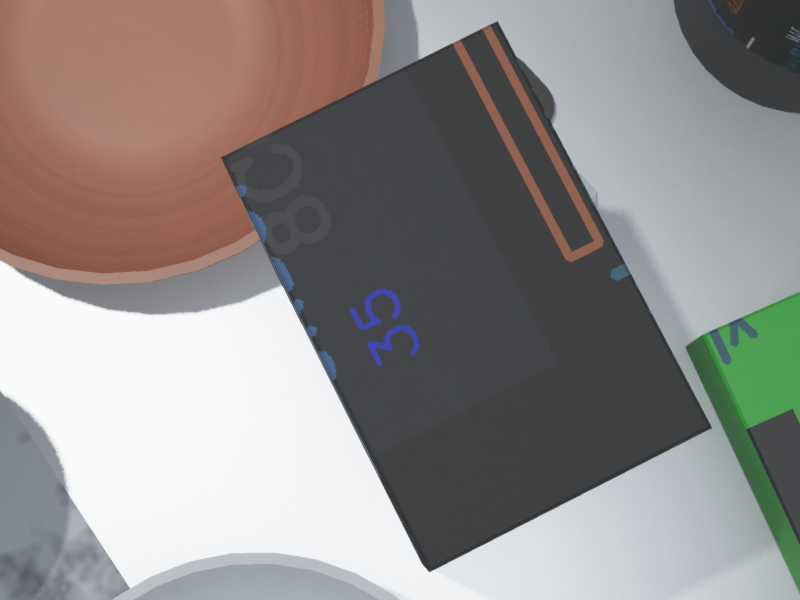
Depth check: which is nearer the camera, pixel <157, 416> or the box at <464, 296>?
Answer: the box at <464, 296>
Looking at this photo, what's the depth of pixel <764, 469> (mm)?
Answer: 490 millimetres
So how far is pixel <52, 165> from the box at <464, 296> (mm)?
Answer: 200 millimetres
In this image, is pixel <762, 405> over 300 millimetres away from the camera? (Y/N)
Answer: Y
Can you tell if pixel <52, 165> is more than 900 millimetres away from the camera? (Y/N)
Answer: N
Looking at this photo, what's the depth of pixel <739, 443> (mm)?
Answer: 507 millimetres
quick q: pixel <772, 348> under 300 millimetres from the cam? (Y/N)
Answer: N
